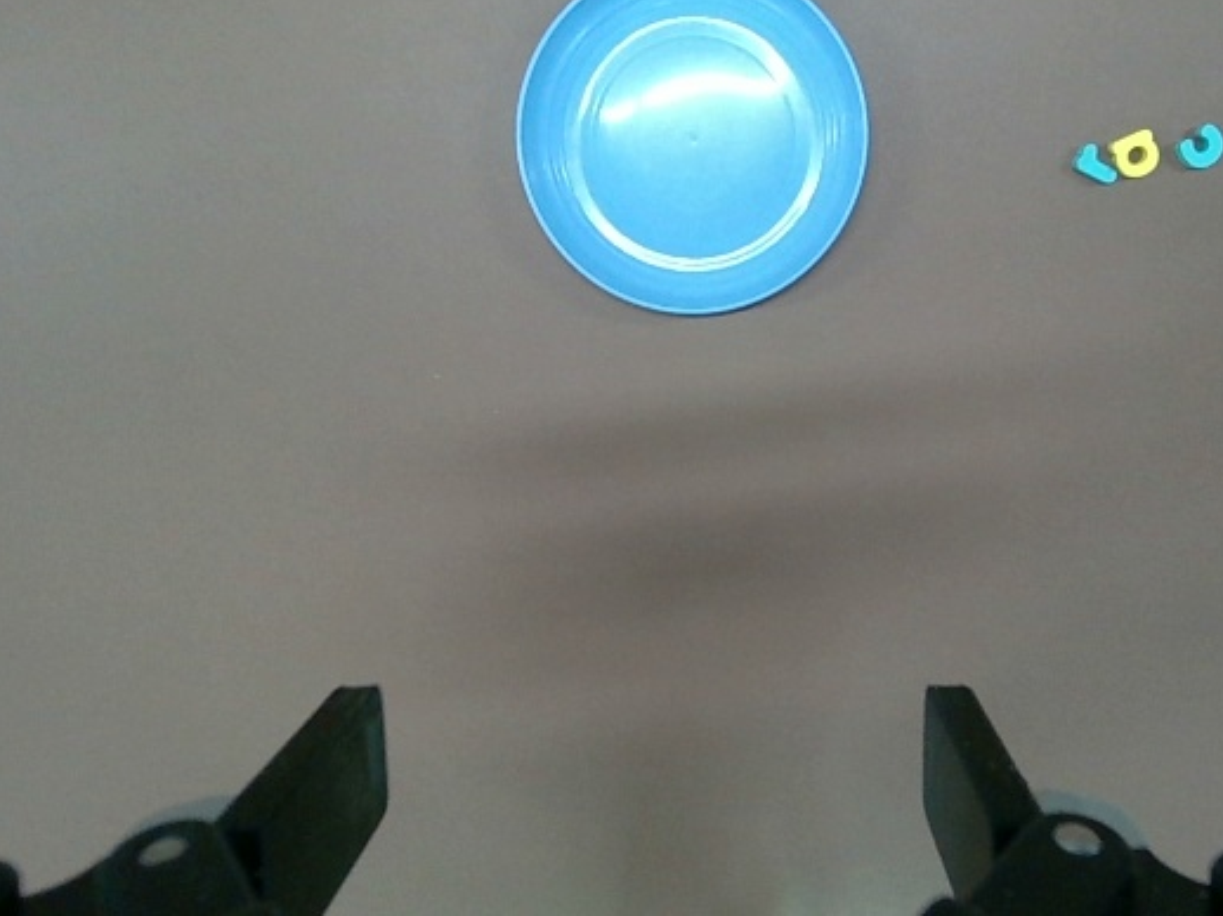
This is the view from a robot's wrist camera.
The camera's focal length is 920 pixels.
### Can you tell whether the blue plate near (690, 135) is broader than 17 inches?
nope

